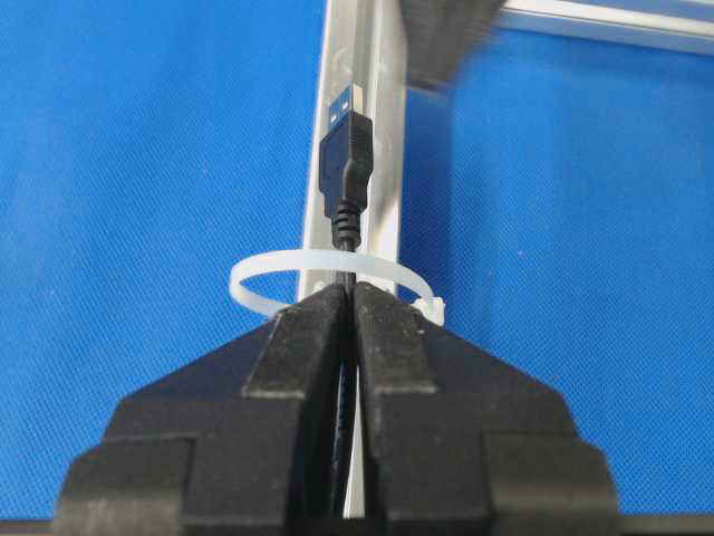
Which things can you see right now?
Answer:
USB cable, white plastic loop, metal bars, blue textured surface, gripper fingers, blurry dark object
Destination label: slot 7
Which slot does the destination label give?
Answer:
The label gives slot 7.
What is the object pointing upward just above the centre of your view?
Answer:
A black USB plug
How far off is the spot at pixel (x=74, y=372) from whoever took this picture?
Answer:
around 22.5 centimeters
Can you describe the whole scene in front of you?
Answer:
My dark gripper fingers come up from the bottom of the view, closed around a black cable with a USB plug on its end. A white plastic loop curves around the cable, and a silver metal bar runs behind it over a blue textured surface. Something dark and blurry is at the top, right of centre.
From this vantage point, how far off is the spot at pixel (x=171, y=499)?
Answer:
around 7.9 centimeters
